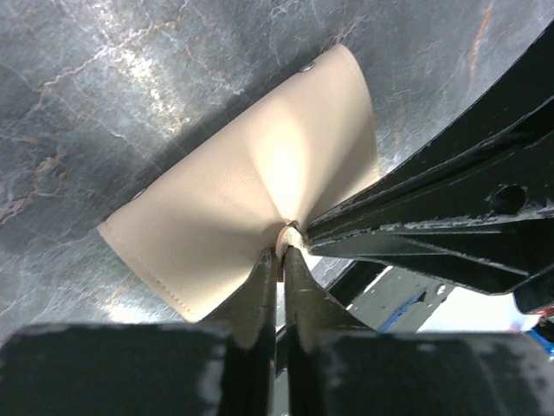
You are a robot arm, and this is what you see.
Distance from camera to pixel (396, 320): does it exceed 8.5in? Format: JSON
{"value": true}
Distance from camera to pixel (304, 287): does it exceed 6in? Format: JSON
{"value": false}
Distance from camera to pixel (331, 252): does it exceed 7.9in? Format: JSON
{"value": false}
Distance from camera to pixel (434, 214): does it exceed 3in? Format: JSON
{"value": true}
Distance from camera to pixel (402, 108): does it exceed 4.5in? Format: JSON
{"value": true}
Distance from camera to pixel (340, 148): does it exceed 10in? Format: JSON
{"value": false}
